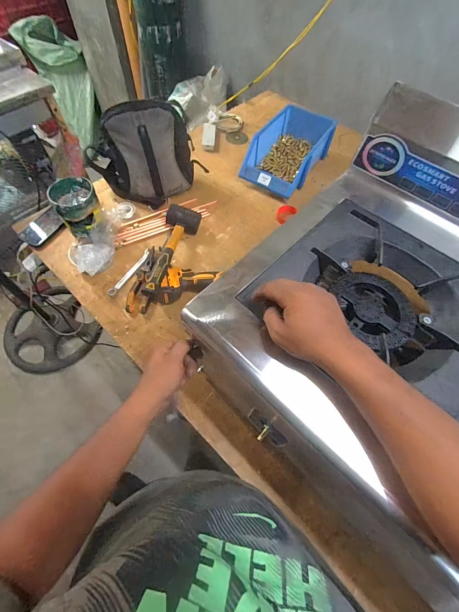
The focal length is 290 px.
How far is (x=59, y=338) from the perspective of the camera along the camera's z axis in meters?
1.476

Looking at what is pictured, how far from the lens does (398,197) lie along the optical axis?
20.58 inches

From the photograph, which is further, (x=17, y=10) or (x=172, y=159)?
(x=17, y=10)

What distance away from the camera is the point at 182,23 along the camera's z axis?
1229mm

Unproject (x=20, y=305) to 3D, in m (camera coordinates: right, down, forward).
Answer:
(-1.062, -0.012, 1.443)

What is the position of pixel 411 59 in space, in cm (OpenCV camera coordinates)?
(58.0, -79.0, 85.8)

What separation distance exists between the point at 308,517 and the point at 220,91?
1.641 meters

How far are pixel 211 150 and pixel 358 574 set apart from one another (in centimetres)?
117.5

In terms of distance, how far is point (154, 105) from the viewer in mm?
695

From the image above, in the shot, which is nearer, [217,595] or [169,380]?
[217,595]

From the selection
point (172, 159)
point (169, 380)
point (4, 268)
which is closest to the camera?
point (169, 380)

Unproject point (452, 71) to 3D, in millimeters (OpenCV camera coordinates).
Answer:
(693, -735, 843)

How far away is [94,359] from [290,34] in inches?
64.52

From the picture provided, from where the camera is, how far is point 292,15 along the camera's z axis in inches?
36.70

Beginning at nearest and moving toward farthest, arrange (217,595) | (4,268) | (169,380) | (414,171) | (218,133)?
1. (217,595)
2. (169,380)
3. (414,171)
4. (218,133)
5. (4,268)

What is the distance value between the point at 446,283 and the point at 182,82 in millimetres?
1588

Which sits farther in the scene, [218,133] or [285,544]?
[218,133]

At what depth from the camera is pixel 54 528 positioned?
0.325 m

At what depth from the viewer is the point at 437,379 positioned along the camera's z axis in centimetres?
36.6

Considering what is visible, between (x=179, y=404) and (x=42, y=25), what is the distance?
246.5 cm

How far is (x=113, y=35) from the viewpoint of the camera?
4.717 feet

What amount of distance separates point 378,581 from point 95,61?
8.615 ft

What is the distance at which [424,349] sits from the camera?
414 millimetres
